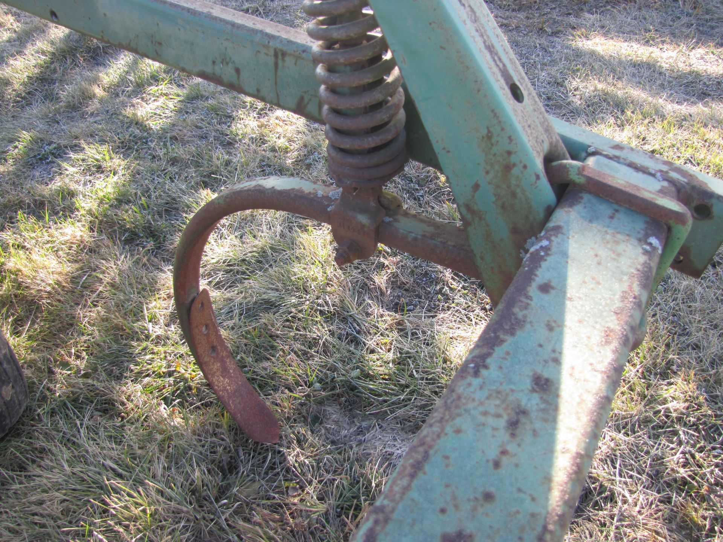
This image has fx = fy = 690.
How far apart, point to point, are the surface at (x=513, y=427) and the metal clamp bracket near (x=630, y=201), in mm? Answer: 267mm
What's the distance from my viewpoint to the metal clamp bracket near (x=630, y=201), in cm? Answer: 63.5cm
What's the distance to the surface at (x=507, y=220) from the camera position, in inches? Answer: 26.6in
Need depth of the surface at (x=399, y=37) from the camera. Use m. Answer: 0.646m
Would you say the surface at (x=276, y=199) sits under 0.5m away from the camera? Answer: no
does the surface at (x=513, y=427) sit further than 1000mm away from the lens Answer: no
